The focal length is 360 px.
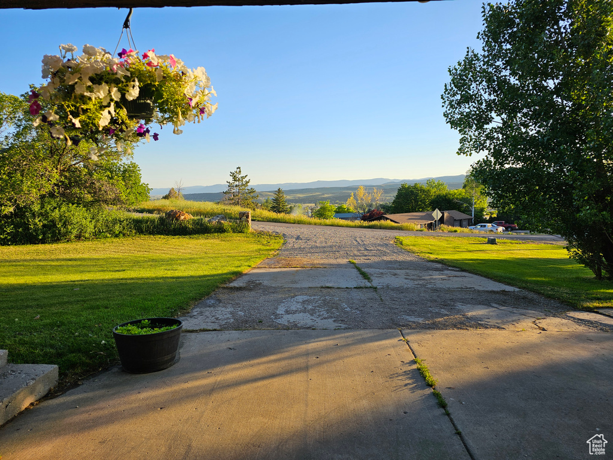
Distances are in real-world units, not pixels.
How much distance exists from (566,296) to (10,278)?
1287cm

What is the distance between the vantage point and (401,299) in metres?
7.11

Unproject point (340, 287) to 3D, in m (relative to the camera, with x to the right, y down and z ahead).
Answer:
(0.80, 1.33, 8.27)

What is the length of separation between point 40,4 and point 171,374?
130 inches

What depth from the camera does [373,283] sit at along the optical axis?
344 inches

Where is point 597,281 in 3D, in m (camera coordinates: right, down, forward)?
(7.78, 1.37, 9.49)

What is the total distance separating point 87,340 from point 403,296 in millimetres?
5588

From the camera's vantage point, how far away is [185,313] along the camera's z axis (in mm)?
6012

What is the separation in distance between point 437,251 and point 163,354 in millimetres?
16227

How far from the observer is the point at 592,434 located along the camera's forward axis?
2.64 meters

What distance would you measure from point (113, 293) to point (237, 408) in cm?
527

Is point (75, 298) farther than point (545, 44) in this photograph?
No

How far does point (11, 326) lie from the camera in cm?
488

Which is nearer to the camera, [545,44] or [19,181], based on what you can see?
[545,44]

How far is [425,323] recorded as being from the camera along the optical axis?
18.0 ft

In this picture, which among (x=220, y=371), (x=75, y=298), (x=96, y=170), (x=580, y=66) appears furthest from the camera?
(x=96, y=170)

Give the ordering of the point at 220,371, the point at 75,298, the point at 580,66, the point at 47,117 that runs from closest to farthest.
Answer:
the point at 47,117 → the point at 220,371 → the point at 75,298 → the point at 580,66

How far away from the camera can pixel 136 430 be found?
2740mm

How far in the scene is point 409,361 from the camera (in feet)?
13.1

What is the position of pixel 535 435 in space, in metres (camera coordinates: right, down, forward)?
(1.70, 1.53, 2.64)

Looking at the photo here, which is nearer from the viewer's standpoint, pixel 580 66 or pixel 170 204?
pixel 580 66

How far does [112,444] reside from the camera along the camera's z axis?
8.44ft

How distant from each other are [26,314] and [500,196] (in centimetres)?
1057
